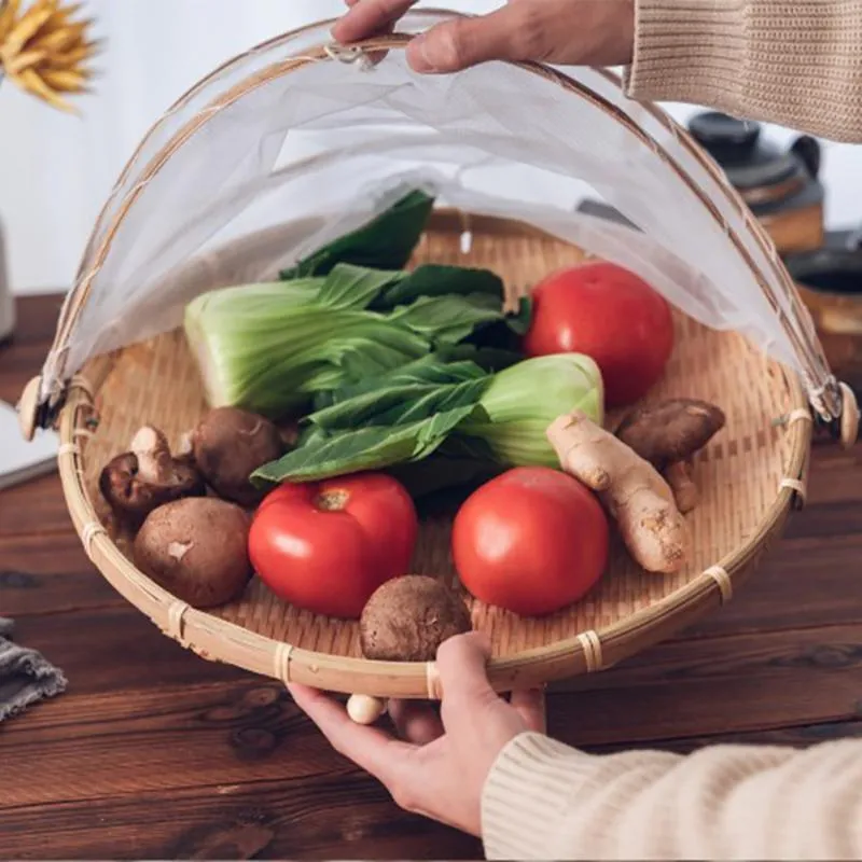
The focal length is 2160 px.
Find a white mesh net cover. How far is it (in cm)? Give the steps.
Pixel: (435, 148)
Endpoints: (117, 185), (742, 207)
Apparent span = √((742 − 117)² + (207 − 185)²) = 625 px
True span ≈ 31.1 cm
Depth = focal length × true span / apparent span = 2160 × 31.1 / 625 = 107.5 cm
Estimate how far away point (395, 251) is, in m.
1.18
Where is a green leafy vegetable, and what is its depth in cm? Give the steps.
Pixel: (443, 418)
Endpoints: (252, 476), (601, 386)
Apparent span = √((601 − 252)² + (476 − 386)²) = 360 px
True span ≈ 17.5 cm
Depth = focal length × true span / apparent span = 2160 × 17.5 / 360 = 105.0 cm
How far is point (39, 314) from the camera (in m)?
1.32
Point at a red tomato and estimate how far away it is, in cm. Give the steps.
Pixel: (333, 542)
Endpoints: (253, 566), (415, 516)
Apparent span = √((415 − 253)² + (566 − 516)²) = 170 px
True span ≈ 7.6 cm
Depth = focal length × true span / apparent span = 2160 × 7.6 / 170 = 96.6 cm
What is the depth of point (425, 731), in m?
0.94
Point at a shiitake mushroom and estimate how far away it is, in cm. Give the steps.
Pixel: (196, 550)
Endpoints: (141, 526), (251, 573)
Apparent span = √((251 − 141)² + (573 − 526)²) = 120 px
True span ≈ 5.5 cm
Depth = focal length × true span / apparent span = 2160 × 5.5 / 120 = 99.0 cm
